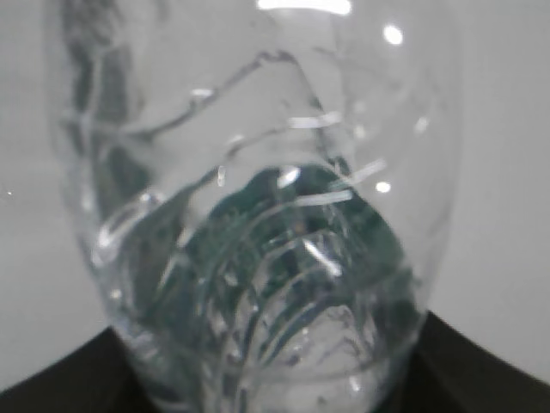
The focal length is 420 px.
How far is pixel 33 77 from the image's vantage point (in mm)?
218

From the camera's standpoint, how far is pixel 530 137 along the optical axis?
461 mm

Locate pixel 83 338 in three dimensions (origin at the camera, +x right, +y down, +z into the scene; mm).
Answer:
(-100, 77, 220)

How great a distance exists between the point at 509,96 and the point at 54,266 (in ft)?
1.531

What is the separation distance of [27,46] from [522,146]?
47.0cm

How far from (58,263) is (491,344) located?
50.5 cm

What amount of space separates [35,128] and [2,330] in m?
0.097

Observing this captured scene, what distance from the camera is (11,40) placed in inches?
8.21

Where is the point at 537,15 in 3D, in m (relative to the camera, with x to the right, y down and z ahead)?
(0.270, -0.182, 0.439)

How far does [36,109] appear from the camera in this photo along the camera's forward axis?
21.6 cm

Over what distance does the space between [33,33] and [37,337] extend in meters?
0.152

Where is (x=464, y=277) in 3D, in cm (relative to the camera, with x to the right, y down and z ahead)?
(23.2, 10.7, 52.5)

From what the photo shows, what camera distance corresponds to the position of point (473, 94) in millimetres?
485

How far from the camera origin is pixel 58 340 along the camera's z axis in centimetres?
20.9

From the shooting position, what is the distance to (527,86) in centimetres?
45.5

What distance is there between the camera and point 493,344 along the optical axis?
51.8 cm

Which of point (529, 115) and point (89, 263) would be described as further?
point (529, 115)

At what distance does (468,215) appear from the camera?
510mm

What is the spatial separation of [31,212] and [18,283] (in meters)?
0.034

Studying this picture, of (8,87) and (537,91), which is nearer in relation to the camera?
(8,87)

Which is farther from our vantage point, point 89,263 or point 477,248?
point 477,248
